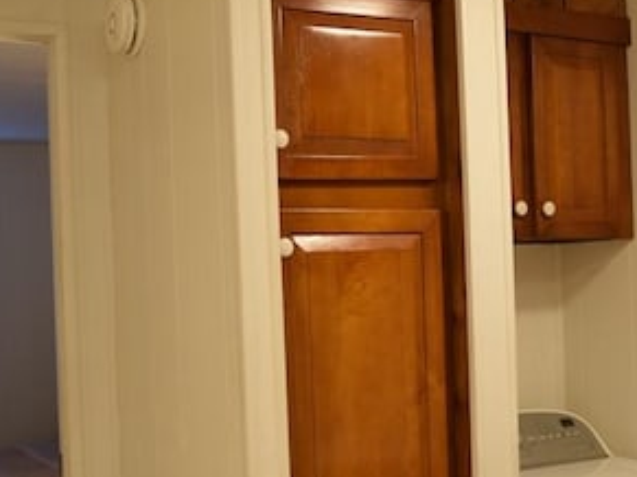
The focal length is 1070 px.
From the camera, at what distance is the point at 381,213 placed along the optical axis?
2318mm

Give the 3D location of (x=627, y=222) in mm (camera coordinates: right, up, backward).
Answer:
(882, 45, -3100)

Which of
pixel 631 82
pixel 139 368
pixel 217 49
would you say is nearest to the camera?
pixel 217 49

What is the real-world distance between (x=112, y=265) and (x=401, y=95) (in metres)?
0.90

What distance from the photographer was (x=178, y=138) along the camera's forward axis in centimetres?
235

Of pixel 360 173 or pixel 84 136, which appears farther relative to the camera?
pixel 84 136

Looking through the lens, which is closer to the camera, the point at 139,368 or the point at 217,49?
the point at 217,49

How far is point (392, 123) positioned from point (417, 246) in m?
0.27

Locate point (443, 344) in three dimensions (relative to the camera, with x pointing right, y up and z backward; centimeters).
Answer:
(28, -24, -237)

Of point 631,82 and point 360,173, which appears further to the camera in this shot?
point 631,82

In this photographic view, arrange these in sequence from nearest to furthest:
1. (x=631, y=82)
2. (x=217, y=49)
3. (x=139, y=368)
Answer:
(x=217, y=49)
(x=139, y=368)
(x=631, y=82)

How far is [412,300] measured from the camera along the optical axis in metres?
2.34

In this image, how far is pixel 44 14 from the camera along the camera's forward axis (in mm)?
2742

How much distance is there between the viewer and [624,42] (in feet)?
10.2

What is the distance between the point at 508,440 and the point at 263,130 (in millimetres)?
887

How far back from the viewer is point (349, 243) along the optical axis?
7.48 ft

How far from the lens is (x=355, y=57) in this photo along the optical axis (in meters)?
2.31

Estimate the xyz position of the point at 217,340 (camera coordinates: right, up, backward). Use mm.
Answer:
(-206, -208, -2184)

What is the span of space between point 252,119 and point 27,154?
4503 millimetres

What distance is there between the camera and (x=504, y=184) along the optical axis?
2.39 meters

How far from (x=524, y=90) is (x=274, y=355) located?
3.76ft

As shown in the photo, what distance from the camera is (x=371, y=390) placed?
2278mm

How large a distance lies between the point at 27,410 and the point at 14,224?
1.10 metres
